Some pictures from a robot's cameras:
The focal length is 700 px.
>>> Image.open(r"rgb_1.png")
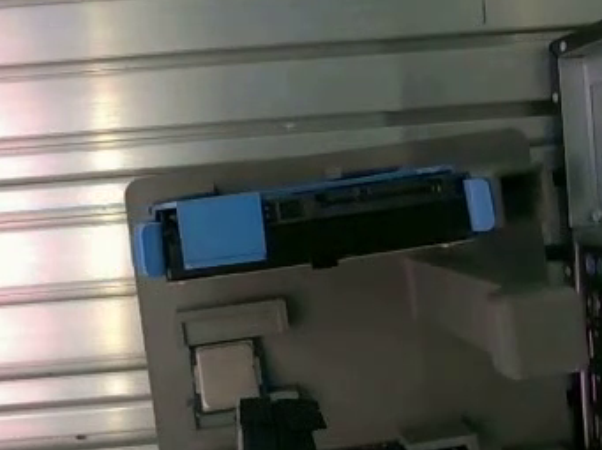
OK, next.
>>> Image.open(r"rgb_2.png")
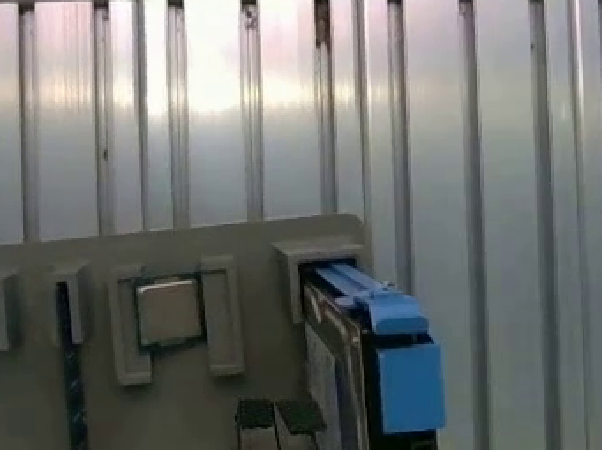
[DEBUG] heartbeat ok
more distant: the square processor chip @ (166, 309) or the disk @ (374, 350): the square processor chip
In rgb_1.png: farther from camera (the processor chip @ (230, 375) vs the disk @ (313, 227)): the processor chip
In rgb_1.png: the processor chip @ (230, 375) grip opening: 3 cm
